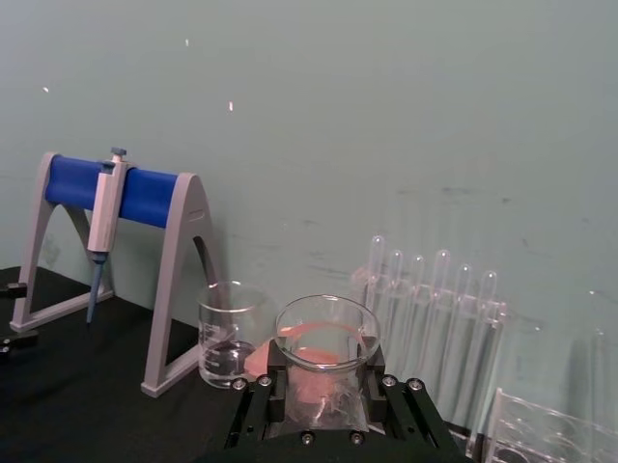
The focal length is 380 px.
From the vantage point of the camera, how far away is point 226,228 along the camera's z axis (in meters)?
0.563

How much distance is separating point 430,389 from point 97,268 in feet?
1.475

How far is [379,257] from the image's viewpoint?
1.489 ft

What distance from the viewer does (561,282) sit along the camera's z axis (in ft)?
1.232

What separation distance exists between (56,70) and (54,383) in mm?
528

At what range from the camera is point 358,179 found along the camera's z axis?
1.481 ft

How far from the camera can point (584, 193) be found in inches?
13.83

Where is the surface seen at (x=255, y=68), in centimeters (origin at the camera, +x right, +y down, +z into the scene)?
(-6.5, -20.8, 48.3)

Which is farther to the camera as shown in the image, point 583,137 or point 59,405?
point 59,405

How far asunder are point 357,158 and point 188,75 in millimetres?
278

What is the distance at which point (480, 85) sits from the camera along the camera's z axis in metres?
0.372

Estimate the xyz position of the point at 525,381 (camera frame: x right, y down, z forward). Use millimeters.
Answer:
(240, 164, 412)

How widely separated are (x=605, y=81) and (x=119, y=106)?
63.6cm

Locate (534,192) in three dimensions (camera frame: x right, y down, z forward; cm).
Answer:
(22.3, -3.8, 37.0)

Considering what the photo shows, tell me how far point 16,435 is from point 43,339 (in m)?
0.197

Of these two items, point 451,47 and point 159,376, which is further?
point 159,376

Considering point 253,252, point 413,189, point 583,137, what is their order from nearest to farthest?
point 583,137, point 413,189, point 253,252

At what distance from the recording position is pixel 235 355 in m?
0.483

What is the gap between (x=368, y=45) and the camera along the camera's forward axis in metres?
0.414

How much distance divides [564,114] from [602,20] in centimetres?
7.7

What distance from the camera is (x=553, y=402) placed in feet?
1.323

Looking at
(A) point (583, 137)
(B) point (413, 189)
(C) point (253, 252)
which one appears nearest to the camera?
(A) point (583, 137)

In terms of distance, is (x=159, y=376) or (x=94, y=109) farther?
(x=94, y=109)
